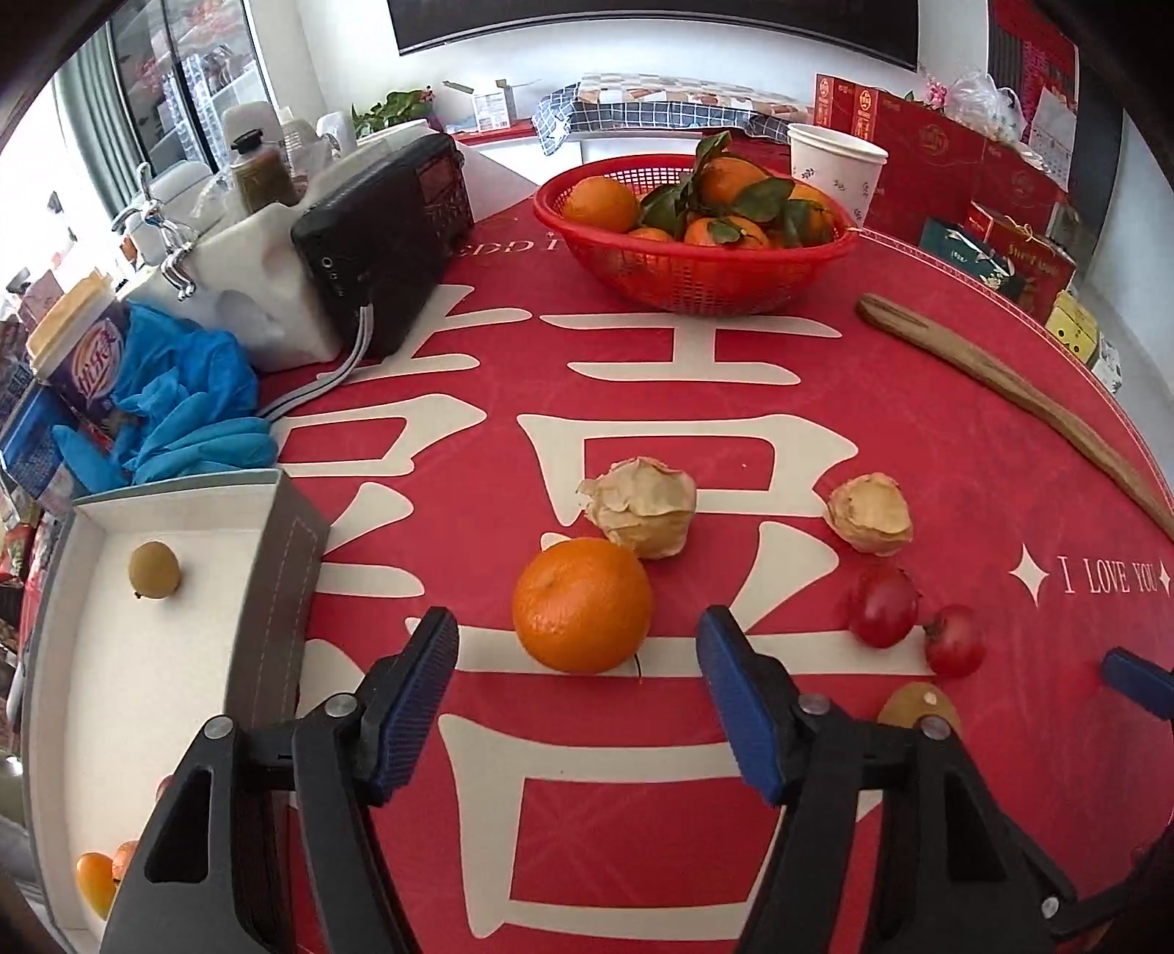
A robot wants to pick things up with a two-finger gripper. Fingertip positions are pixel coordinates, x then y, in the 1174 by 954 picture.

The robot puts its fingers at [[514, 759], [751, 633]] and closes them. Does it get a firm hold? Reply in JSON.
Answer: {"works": false, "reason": "misses"}

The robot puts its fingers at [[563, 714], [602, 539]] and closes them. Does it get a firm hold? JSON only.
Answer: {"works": true}

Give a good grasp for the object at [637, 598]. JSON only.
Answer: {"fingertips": [[486, 646], [686, 594]]}

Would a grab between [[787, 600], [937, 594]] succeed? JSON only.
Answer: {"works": true}

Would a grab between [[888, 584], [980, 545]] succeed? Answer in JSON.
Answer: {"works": false, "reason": "finger_hits_object"}

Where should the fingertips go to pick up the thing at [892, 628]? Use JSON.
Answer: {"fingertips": [[792, 649], [933, 585]]}

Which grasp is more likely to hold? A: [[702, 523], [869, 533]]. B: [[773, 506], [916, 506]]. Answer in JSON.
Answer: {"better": "B", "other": "finger_hits_object"}

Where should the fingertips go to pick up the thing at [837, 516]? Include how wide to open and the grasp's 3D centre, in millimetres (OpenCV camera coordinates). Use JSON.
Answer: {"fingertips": [[776, 549], [926, 525]], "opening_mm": 63, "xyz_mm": [93, 11, 126]}

